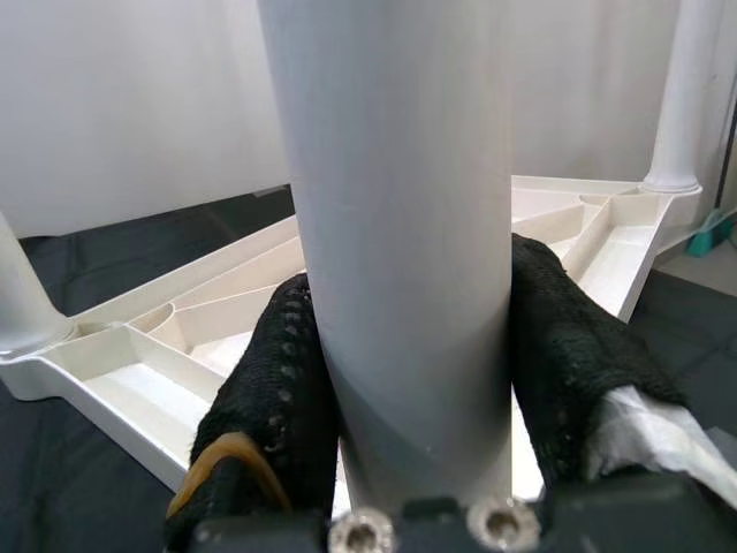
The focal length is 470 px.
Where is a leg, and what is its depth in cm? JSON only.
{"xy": [392, 230], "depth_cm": 6.0}
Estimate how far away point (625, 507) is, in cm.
5.7
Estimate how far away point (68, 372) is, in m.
0.271
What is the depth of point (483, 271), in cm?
6.5
